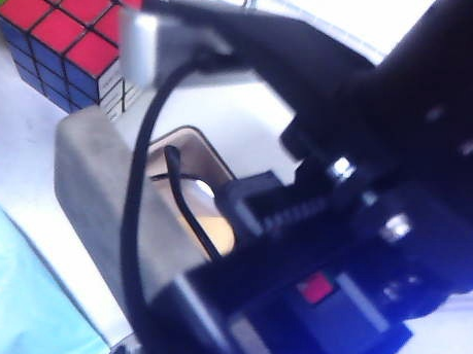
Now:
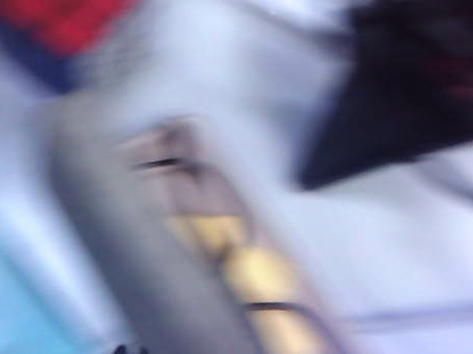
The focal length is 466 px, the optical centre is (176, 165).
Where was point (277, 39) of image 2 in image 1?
hidden
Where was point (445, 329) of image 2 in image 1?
[428, 318]
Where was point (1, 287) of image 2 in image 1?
[20, 282]
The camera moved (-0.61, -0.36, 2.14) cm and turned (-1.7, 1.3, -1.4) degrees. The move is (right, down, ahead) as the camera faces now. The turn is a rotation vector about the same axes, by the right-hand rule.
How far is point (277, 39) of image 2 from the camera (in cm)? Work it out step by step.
Match in image 1: hidden, so can't triangulate
Depth by eye ≈ 25.3 cm
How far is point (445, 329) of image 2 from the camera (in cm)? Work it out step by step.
Match in image 1: (428, 318)
Lens distortion: small
Without the rotation = (428, 318) rotated by (1.7, -1.3, 1.4) degrees = (409, 307)
Parallax in x = 409 - 445 = -36 px
Pixels from centre = 409 - 176 = 233 px
Depth = (focal length · move right - pixels from centre · move ahead) / parallax = (466 · (-0.61) - 233 · 2.14) / (-36) = (-284.26 - 498.62) / (-36) = -782.88 / (-36) = 21.7 cm
